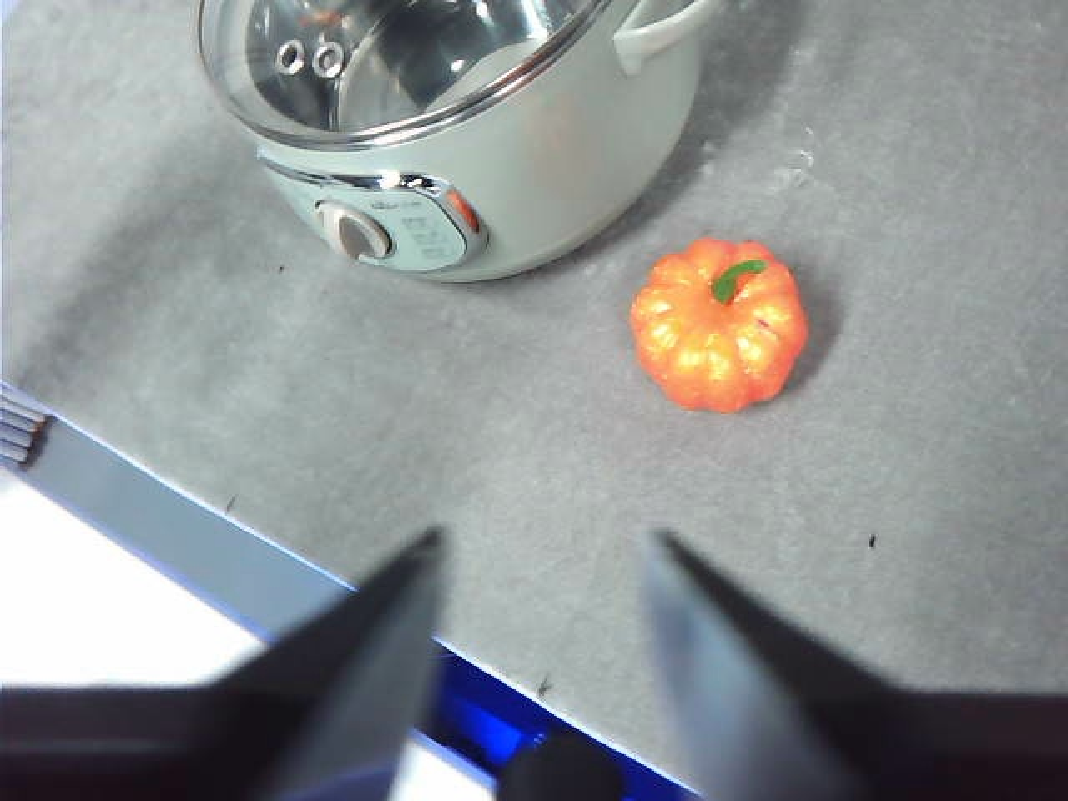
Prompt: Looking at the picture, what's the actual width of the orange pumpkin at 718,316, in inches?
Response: 3.0 in.

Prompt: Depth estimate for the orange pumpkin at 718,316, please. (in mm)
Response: 339 mm.

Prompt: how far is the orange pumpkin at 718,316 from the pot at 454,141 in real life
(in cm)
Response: 13.8 cm.

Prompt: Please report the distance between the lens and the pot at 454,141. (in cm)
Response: 32.1 cm.

